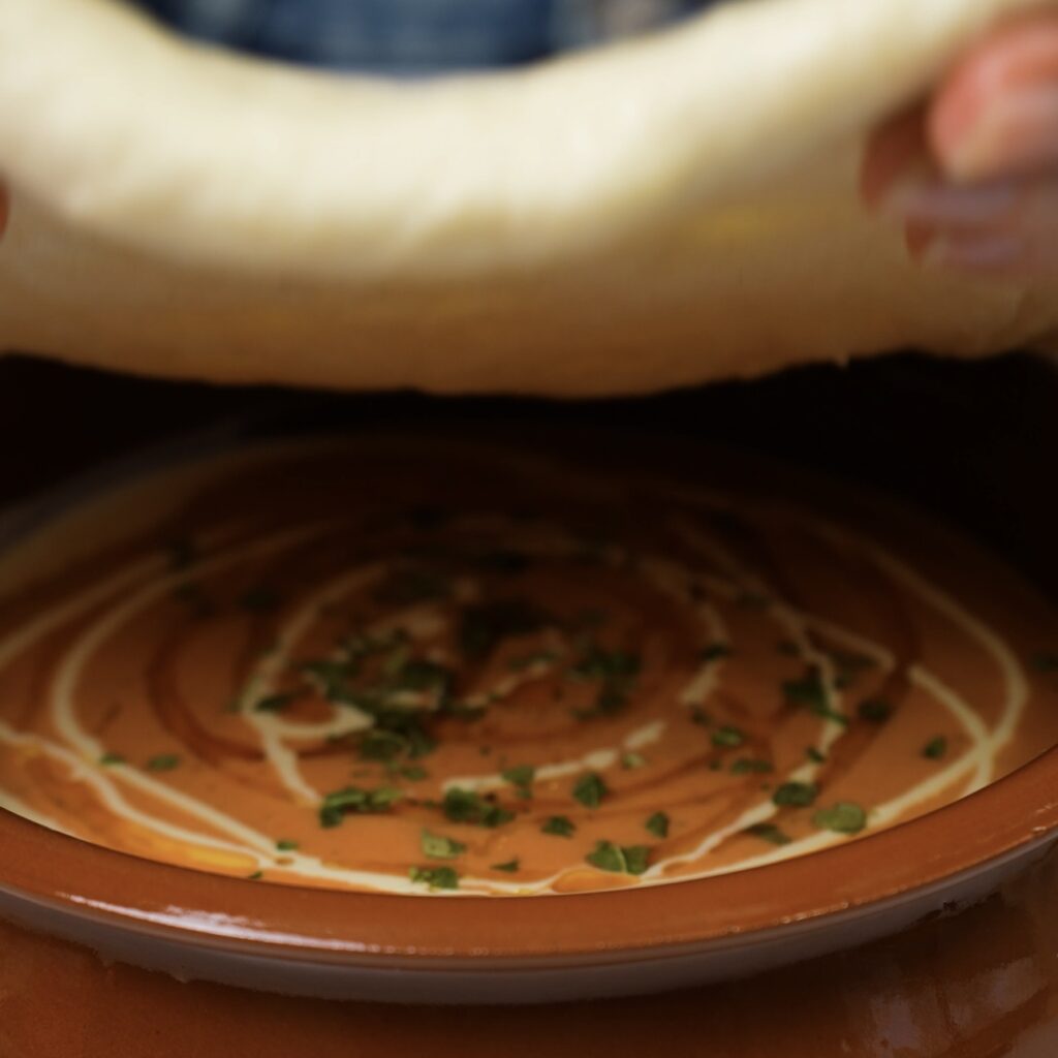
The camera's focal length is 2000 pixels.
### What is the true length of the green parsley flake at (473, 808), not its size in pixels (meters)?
0.010 m

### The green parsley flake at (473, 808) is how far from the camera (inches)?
11.1 in

